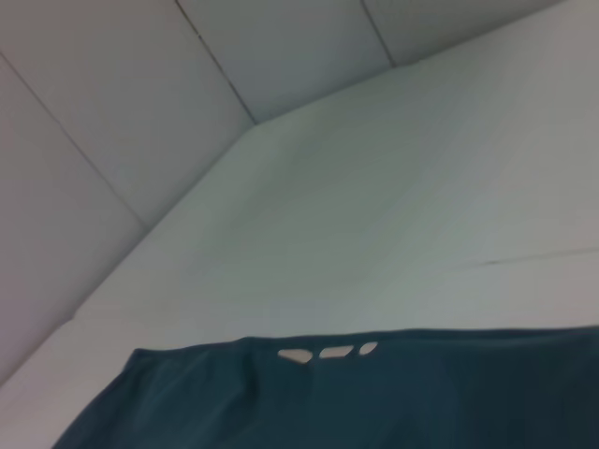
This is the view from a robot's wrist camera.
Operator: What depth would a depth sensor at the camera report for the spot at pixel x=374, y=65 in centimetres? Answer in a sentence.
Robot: The range from the camera to the spot at pixel x=374, y=65 is 106.4 centimeters.
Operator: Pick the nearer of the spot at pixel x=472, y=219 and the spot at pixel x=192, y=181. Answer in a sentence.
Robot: Between the spot at pixel x=472, y=219 and the spot at pixel x=192, y=181, the one that comes first in depth is the spot at pixel x=472, y=219.
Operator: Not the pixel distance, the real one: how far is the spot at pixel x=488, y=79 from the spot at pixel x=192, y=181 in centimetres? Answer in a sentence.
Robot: As the crow flies, the spot at pixel x=488, y=79 to the spot at pixel x=192, y=181 is 65.6 centimeters.
